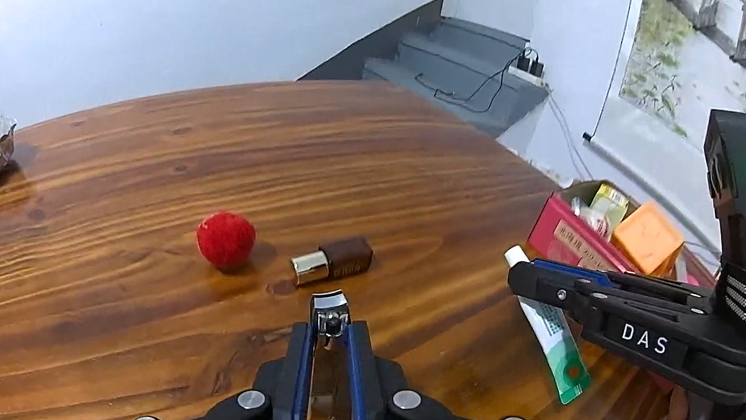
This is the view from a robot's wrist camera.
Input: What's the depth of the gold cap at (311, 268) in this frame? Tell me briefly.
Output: Close to 0.235 m.
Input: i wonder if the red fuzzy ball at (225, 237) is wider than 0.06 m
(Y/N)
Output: N
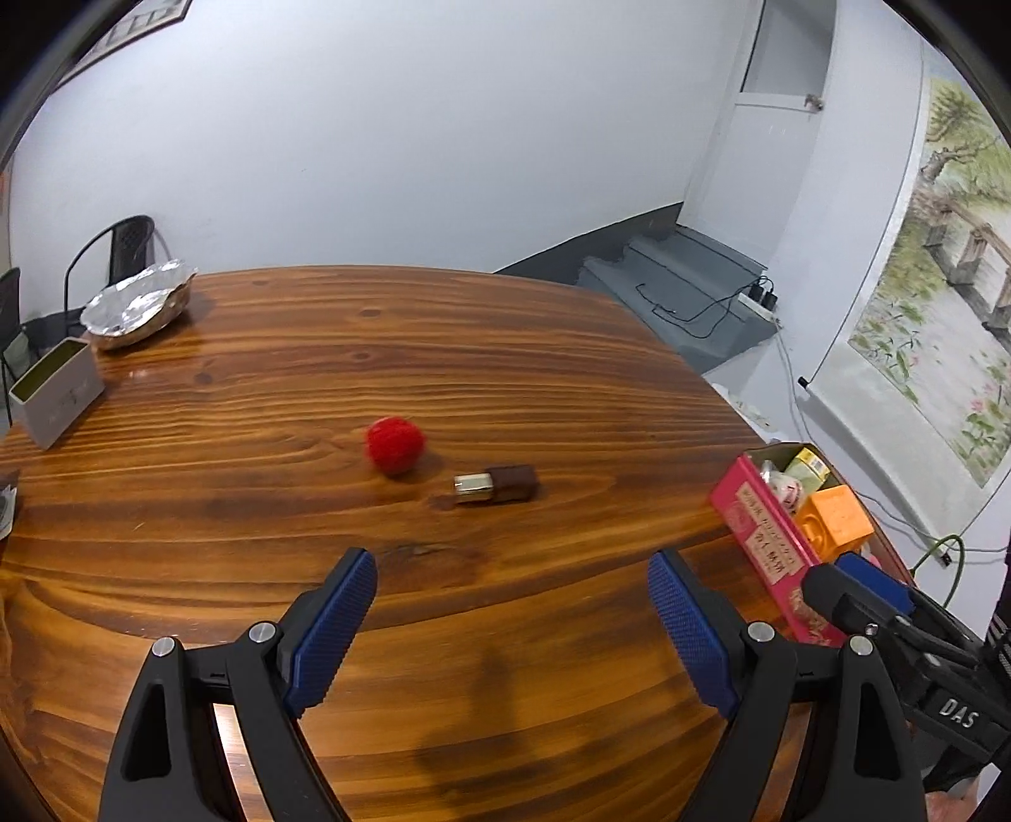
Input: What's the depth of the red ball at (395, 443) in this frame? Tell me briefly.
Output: Close to 0.250 m.
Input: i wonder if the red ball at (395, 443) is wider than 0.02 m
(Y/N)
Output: Y
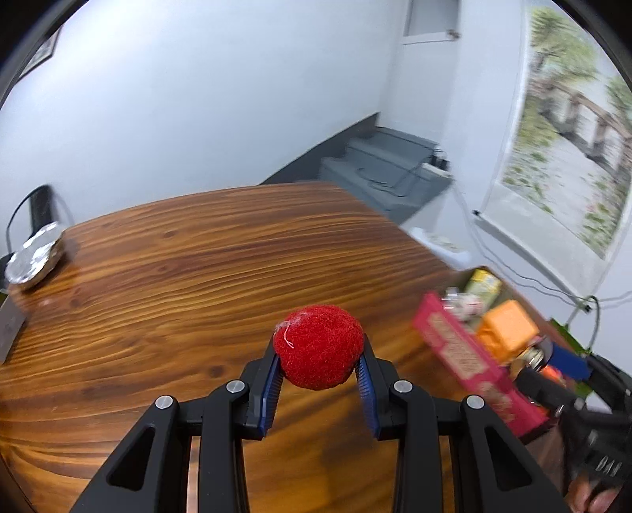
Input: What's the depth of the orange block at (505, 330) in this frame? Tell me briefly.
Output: Close to 0.201 m.
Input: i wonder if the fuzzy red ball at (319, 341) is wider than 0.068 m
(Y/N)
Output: N
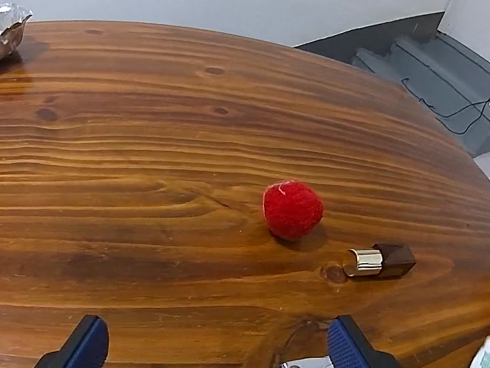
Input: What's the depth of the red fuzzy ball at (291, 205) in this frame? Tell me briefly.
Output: Close to 0.203 m.
